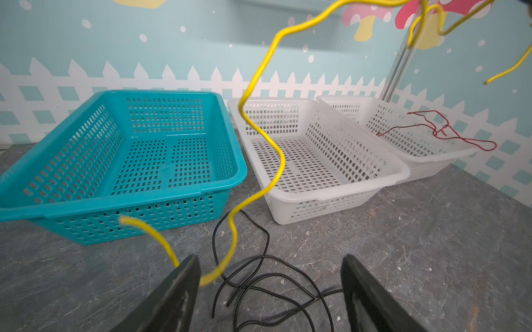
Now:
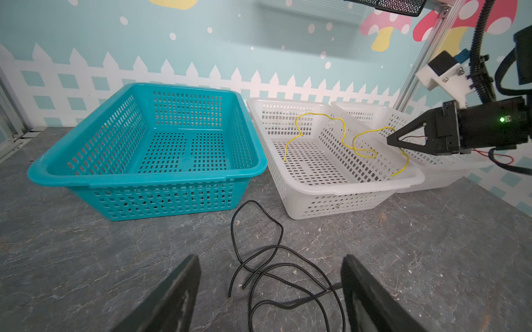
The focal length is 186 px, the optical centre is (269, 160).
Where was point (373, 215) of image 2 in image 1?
[361, 212]
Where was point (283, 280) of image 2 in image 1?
[270, 292]
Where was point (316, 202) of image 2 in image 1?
[301, 207]
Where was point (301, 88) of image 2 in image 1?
[285, 84]
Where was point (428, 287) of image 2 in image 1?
[417, 283]
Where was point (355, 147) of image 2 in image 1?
[342, 143]
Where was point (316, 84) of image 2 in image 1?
[301, 79]
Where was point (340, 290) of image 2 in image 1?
[330, 295]
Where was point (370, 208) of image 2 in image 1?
[358, 205]
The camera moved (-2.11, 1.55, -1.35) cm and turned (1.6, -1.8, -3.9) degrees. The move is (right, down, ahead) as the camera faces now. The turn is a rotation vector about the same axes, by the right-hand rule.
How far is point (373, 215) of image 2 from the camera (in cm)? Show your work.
In image 1: (361, 212)
Lens distortion: small
With the camera's turn undone = (361, 212) rotated by (-1.6, 1.8, 3.9) degrees = (365, 225)
Shift in y = 225 - 215 = 10 px
Pixels from centre = 225 - 160 = 65 px
Depth = (focal length · move down - pixels from centre · move ahead) / shift = (186 · 1.55 - 65 · (-1.35)) / 10 = (288.3 - (-87.75)) / 10 = 376.05 / 10 = 37.6 cm
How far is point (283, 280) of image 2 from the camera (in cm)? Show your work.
In image 1: (270, 292)
Lens distortion: small, but non-square pixels can throw off triangulation
Depth ≈ 24.8 cm
